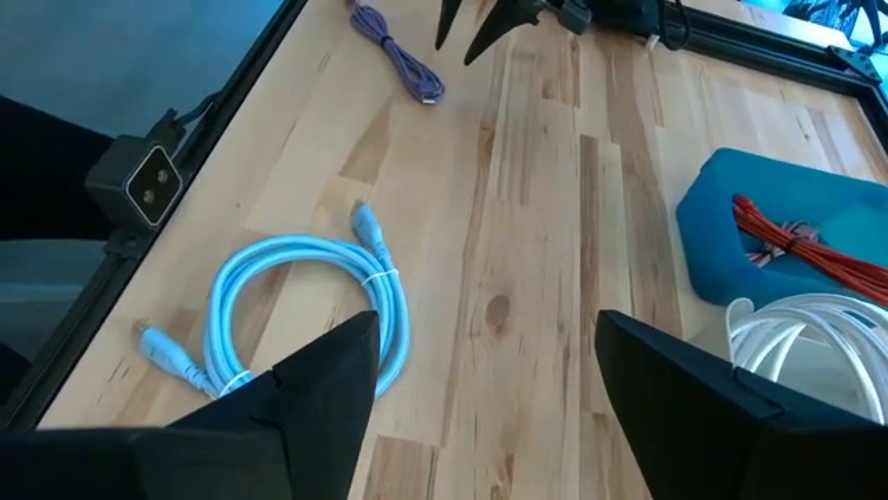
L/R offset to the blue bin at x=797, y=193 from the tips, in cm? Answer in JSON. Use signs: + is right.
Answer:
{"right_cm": 30.7}
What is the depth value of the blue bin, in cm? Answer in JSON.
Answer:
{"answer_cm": 41.2}
